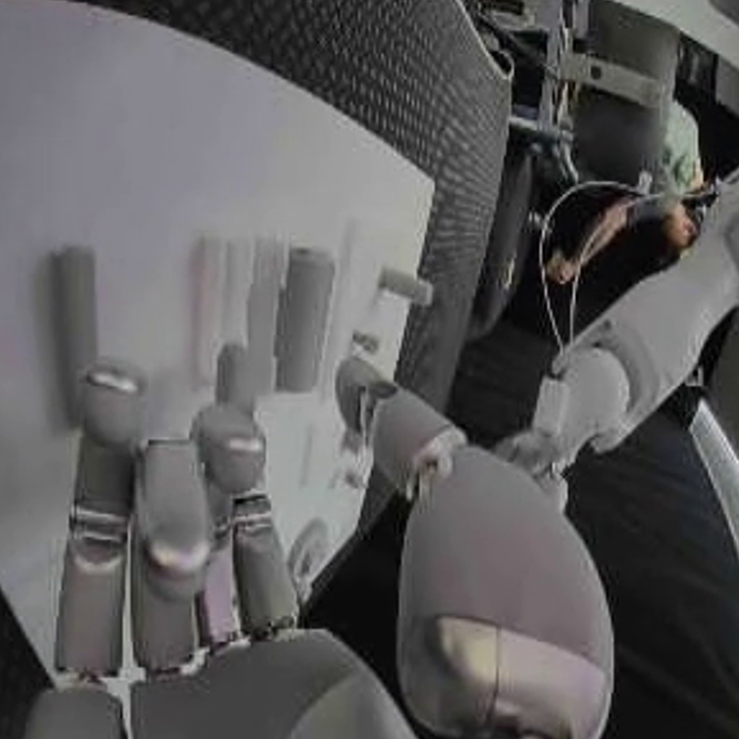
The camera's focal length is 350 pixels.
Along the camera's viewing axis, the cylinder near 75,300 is 79 mm out.
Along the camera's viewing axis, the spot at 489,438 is 1400 mm out.
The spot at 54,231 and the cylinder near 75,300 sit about 23 mm from each other.
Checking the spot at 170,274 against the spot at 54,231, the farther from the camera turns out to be the spot at 170,274.
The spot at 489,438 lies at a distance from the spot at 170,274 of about 1427 mm.
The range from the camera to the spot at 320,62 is 168 mm.
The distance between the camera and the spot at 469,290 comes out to 660 mm.
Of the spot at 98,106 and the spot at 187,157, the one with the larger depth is the spot at 187,157.
